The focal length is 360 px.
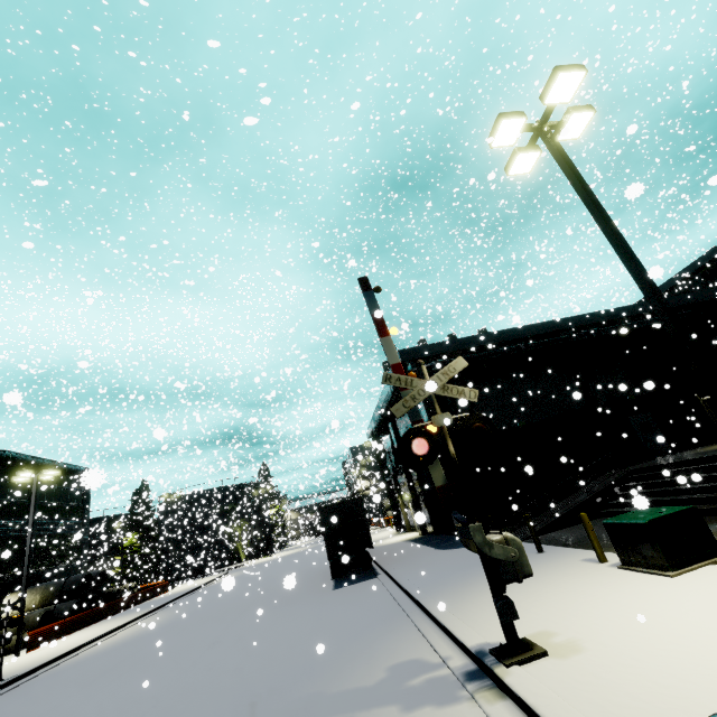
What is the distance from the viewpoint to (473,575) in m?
11.4

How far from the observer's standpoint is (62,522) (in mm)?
36719

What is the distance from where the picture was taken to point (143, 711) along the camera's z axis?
8117mm

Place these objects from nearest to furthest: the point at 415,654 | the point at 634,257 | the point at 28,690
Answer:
the point at 634,257, the point at 415,654, the point at 28,690

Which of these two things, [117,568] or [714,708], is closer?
[714,708]

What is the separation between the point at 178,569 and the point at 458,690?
63.6 meters

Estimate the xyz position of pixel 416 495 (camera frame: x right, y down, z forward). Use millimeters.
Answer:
(4471, 10635, 27781)

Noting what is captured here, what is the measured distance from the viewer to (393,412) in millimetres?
6977

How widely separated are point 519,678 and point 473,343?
18134 millimetres

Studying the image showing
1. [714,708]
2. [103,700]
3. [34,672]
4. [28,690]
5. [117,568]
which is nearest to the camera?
[714,708]

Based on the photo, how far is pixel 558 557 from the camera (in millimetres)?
10828

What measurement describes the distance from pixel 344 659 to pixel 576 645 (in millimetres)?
5097

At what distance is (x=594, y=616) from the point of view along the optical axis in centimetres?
630

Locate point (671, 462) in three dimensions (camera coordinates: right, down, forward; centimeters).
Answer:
(1292, 428, 1480)

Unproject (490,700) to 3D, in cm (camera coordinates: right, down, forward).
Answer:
(185, 481, 504)

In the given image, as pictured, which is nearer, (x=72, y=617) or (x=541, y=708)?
(x=541, y=708)

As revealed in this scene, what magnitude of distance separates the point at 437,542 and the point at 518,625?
15.3 m

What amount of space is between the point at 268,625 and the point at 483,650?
32.9ft

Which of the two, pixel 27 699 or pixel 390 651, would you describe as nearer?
pixel 390 651

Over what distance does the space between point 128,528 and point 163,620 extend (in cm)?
4524

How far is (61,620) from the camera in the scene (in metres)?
22.7

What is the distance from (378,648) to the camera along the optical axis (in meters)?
8.23

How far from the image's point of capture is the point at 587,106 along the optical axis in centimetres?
835
